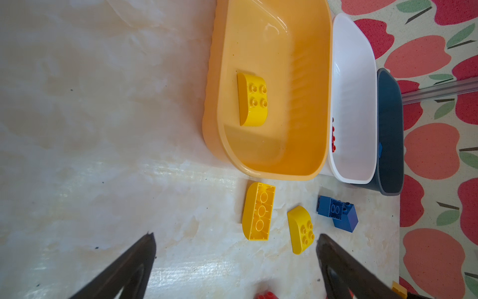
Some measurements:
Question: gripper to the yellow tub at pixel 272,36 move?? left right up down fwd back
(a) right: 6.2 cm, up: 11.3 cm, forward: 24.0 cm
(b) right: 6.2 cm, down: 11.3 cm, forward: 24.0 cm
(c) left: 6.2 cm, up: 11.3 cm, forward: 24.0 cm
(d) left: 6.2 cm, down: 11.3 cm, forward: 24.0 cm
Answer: a

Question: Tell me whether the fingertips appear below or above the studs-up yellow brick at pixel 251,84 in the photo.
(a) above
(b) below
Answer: b

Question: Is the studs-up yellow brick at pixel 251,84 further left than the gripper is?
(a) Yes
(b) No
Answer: b

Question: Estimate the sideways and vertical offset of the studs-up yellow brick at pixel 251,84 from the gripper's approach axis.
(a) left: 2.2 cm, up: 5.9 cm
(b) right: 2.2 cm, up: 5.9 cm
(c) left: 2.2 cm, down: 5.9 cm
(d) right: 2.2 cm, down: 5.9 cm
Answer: b

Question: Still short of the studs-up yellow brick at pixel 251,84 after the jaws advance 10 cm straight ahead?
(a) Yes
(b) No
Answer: a

